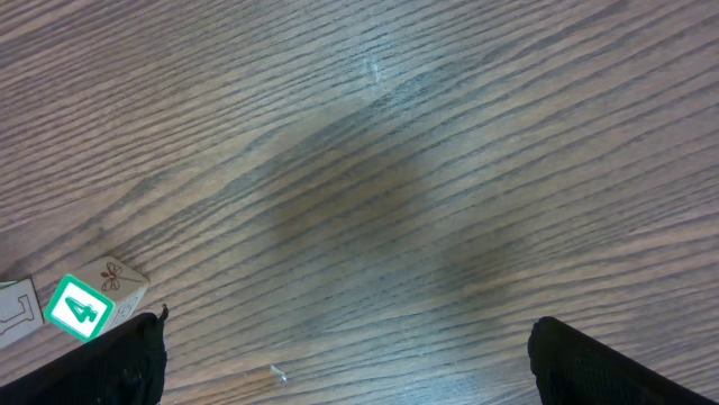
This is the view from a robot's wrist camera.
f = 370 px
gripper approach offset of the white turtle-pictured cube at pixel (98, 294) (cm) ... 7.6
the white turtle-pictured cube at pixel (98, 294) left/right of gripper ... left
